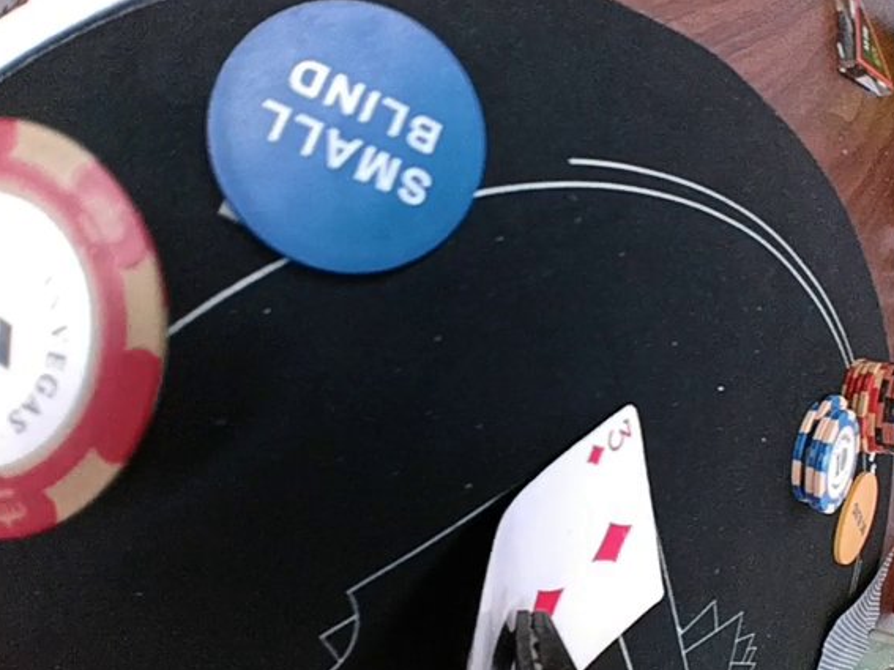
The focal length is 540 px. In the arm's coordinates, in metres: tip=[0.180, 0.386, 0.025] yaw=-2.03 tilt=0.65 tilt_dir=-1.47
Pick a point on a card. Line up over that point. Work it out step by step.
Card: at (574, 555)
Going straight down, the gripper lands at: (469, 606)
Gap right in the picture: about 0.026 m
Gap up in the picture: about 0.006 m
Picture right, in the arm's axes = (cos(yaw), sin(yaw)) = (cos(-2.03), sin(-2.03)) = (-0.443, -0.896)
Picture up, in the arm's axes = (-sin(yaw), cos(yaw)) = (0.896, -0.443)
Move = gap right * picture right + gap up * picture up = 0.026 * (-0.443, -0.896) + 0.006 * (0.896, -0.443) = (-0.006, -0.026) m
New position = tip + move = (0.180, 0.386) + (-0.006, -0.026) = (0.174, 0.360) m
Distance to move = sqrt((-0.006)^2 + (-0.026)^2) = 0.027 m
Lined up to begin with (within 0.02 m)? 0.027 >= 0.02, so no
